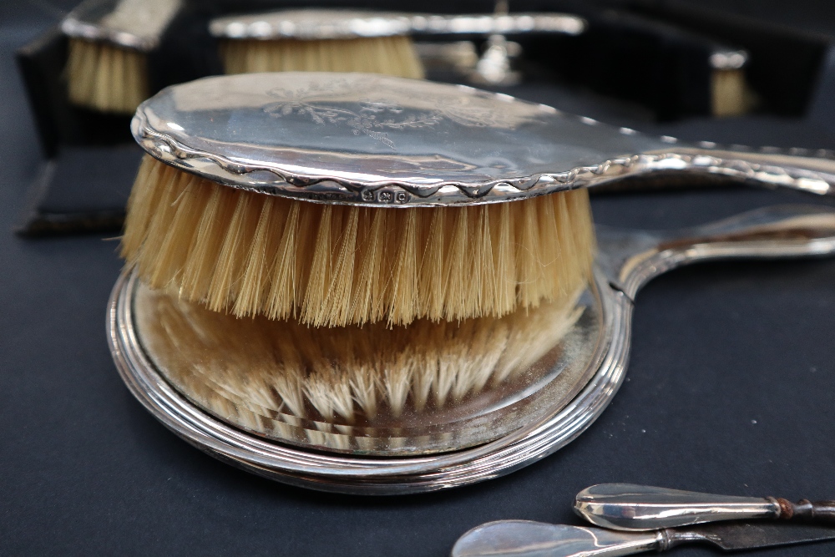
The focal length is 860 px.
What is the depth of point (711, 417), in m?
0.28
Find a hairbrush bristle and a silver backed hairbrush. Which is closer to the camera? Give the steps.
Hairbrush bristle: pixel (352, 253), depth ≈ 25.6 cm
Silver backed hairbrush: pixel (359, 38), depth ≈ 45.2 cm
Comparison: 25.6 < 45.2
Closer: hairbrush bristle
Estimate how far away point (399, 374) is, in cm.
25.9
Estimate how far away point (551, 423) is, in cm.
25.1
